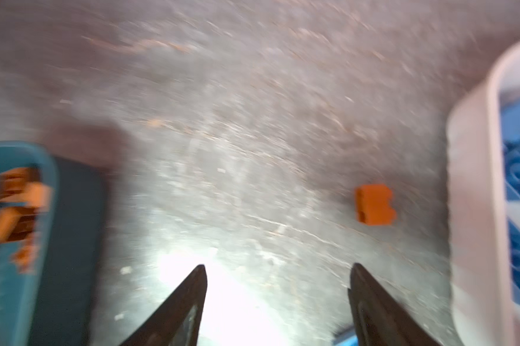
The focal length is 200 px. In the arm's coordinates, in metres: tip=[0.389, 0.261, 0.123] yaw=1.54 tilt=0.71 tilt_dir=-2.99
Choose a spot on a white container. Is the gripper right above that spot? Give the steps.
White container: at (473, 207)
Where the gripper would land: (290, 243)
Gap right in the image ≈ 0.140 m
Gap up in the image ≈ 0.030 m
Image right, in the arm's axes = (cos(yaw), sin(yaw)) = (cos(1.54), sin(1.54)) = (0.031, 1.000)
Image up, in the arm's axes = (-sin(yaw), cos(yaw)) = (-1.000, 0.031)
Move = gap right * image right + gap up * image up = 0.140 * (0.031, 1.000) + 0.030 * (-1.000, 0.031) = (-0.026, 0.141) m
Goal = tip + move = (0.389, 0.261) + (-0.026, 0.141) = (0.363, 0.402) m
Length of the move = sqrt((-0.026)^2 + 0.141^2) = 0.143 m
Lined up (within 0.02 m)? 0.143 >= 0.02, so no
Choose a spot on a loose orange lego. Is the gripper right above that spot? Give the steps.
Loose orange lego: at (375, 203)
Where the gripper would land: (290, 243)
Gap right in the image ≈ 0.074 m
Gap up in the image ≈ 0.034 m
Image right, in the arm's axes = (cos(yaw), sin(yaw)) = (cos(1.54), sin(1.54)) = (0.031, 1.000)
Image up, in the arm's axes = (-sin(yaw), cos(yaw)) = (-1.000, 0.031)
Move = gap right * image right + gap up * image up = 0.074 * (0.031, 1.000) + 0.034 * (-1.000, 0.031) = (-0.032, 0.075) m
Goal = tip + move = (0.389, 0.261) + (-0.032, 0.075) = (0.357, 0.336) m
Length of the move = sqrt((-0.032)^2 + 0.075^2) = 0.082 m
Lined up (within 0.02 m)? 0.082 >= 0.02, so no
